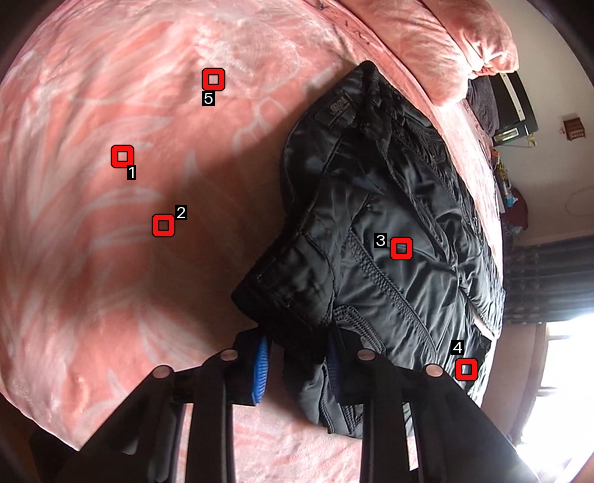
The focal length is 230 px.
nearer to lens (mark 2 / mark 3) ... Mark 2
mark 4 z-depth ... 30.8 cm
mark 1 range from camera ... 8.7 cm
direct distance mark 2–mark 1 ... 4.8 cm
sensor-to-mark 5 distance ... 11.7 cm
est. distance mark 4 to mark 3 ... 37.1 cm
